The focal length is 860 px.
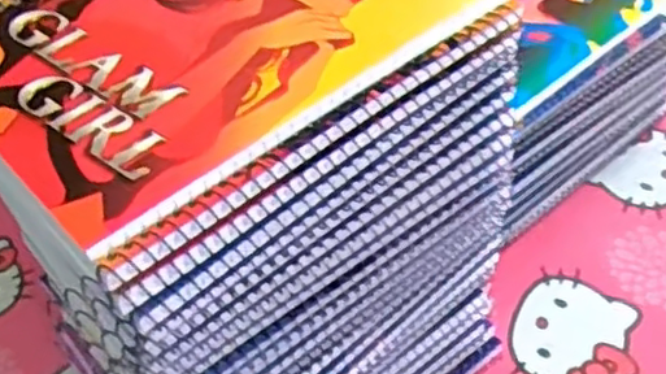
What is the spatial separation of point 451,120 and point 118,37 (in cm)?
14.0

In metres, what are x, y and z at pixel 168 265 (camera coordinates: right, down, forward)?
(-0.054, 0.026, 0.277)

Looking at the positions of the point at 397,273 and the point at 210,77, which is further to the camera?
the point at 397,273

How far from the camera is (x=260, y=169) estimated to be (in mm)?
290

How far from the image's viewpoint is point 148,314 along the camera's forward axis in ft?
0.917

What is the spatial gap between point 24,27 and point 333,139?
14.1 centimetres

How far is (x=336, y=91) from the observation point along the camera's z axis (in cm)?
30.7

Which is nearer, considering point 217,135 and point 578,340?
point 217,135

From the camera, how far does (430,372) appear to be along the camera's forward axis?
1.604ft

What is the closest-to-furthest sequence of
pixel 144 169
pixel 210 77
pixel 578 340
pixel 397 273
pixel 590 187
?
pixel 144 169 → pixel 210 77 → pixel 397 273 → pixel 578 340 → pixel 590 187

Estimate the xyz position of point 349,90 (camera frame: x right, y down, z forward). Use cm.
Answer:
(0.6, -3.5, 30.9)

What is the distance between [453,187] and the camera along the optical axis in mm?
385

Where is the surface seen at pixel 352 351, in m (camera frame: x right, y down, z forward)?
(0.009, 0.078, 0.412)

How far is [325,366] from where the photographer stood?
1.316ft

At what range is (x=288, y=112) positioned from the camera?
0.302m

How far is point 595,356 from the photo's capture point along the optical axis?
528 millimetres

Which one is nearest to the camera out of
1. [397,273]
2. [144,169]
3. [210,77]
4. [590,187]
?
[144,169]

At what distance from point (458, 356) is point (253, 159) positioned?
0.257m

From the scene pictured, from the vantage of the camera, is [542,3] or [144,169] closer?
[144,169]

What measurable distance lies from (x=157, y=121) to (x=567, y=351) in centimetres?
32.8

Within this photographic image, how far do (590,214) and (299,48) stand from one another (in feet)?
1.117

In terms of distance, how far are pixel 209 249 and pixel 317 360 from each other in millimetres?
125

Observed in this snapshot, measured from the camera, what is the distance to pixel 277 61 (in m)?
0.319
